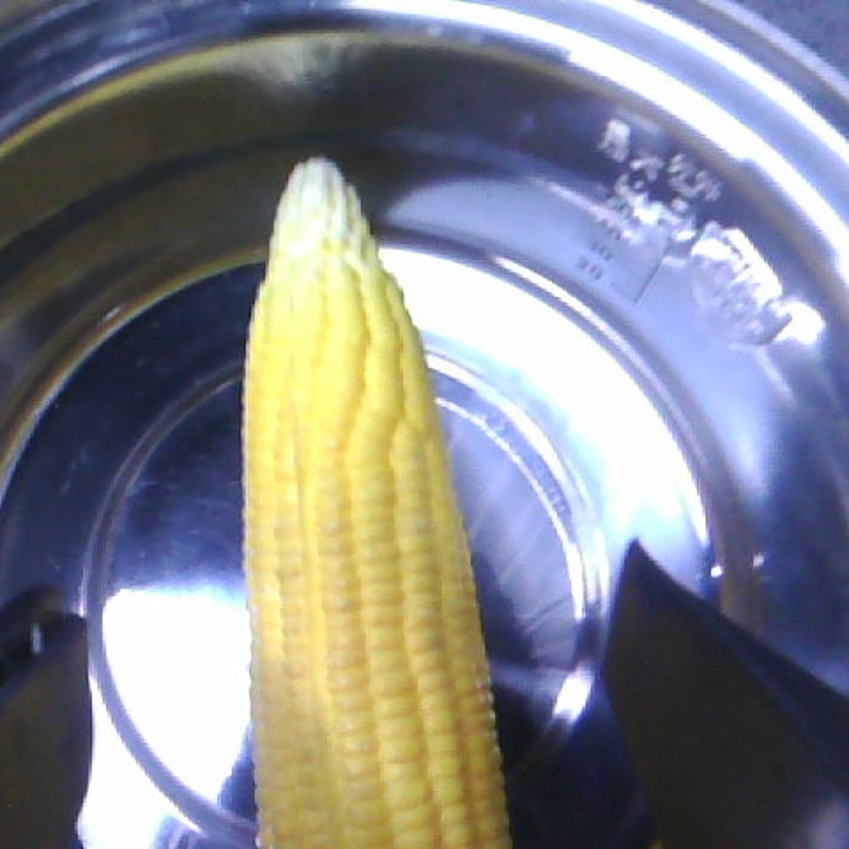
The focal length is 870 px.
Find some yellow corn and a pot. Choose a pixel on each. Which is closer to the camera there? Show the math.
Yellow corn: at (374, 715), depth ≈ 14.3 cm
Pot: at (634, 207), depth ≈ 19.1 cm
Compare the depths: 14.3 < 19.1
Closer to the camera: yellow corn
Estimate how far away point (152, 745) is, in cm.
20.9
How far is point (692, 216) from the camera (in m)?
0.180
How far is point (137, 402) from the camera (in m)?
0.233
